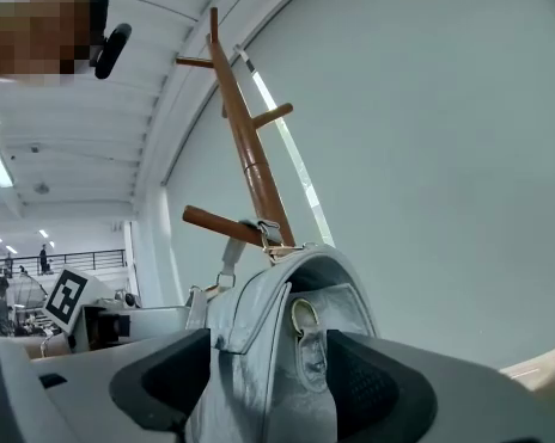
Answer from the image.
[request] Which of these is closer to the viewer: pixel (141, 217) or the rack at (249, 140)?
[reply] the rack at (249, 140)
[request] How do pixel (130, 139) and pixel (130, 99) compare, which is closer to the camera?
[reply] pixel (130, 99)
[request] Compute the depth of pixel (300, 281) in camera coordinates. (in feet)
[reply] 0.3 feet
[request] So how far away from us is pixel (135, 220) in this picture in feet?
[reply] 8.3 feet
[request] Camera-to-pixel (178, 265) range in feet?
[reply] 5.5 feet
